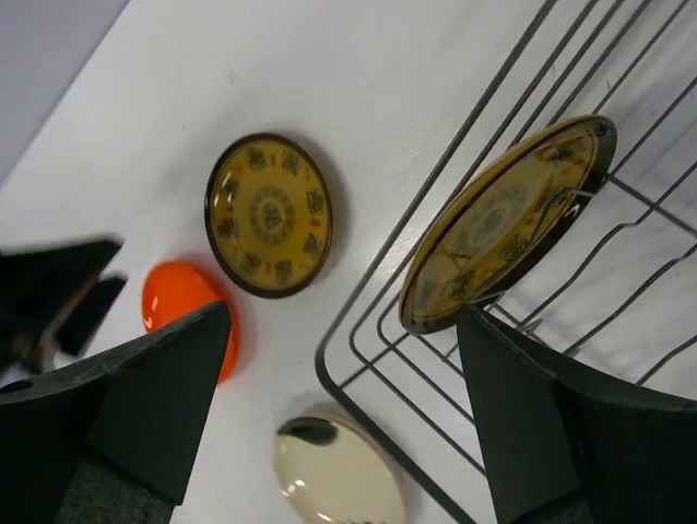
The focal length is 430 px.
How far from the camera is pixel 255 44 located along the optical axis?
385 millimetres

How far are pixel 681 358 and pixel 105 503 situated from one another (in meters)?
0.32

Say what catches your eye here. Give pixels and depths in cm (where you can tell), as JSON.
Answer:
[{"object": "racked plate", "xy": [507, 223]}, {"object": "cream plate", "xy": [339, 475], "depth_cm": 42.6}]

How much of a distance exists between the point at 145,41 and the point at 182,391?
1.525ft

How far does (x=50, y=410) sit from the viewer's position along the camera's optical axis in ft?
0.22

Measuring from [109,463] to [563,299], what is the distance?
290 mm

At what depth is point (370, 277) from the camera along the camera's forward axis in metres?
0.37

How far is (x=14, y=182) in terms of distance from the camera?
65.1 centimetres

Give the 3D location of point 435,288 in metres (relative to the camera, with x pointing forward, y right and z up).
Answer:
(0.238, 0.048, -0.015)

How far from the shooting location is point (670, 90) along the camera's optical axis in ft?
0.80

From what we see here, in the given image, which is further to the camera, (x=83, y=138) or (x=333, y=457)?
(x=83, y=138)

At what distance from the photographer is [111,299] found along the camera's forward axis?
374 millimetres

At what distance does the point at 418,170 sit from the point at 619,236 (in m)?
0.15

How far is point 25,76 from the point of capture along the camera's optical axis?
495 millimetres

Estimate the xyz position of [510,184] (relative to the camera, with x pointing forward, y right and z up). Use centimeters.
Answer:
(20.4, 7.8, 3.7)

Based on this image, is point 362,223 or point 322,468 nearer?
point 362,223

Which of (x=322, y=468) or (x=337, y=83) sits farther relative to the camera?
(x=322, y=468)

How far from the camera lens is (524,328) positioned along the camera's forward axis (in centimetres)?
31.0
